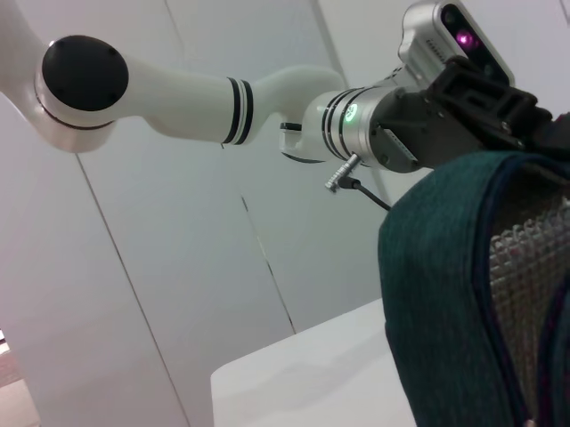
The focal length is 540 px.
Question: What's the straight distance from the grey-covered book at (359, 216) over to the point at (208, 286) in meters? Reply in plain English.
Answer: I can't answer that: there isn't a grey-covered book in the photo.

